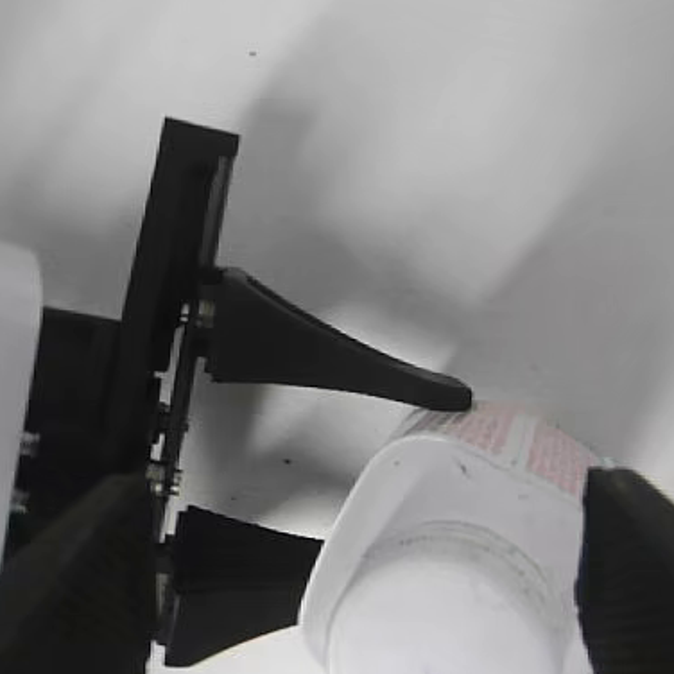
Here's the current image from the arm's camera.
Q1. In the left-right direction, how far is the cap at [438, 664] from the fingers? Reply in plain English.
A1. Taken left-right from the claw, the cap at [438, 664] is located 11 millimeters to the right.

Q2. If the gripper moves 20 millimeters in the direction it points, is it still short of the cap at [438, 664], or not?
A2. No

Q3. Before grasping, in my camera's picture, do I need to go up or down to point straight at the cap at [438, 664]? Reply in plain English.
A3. To be aimed dead at the cap at [438, 664], I should move in my camera view down.

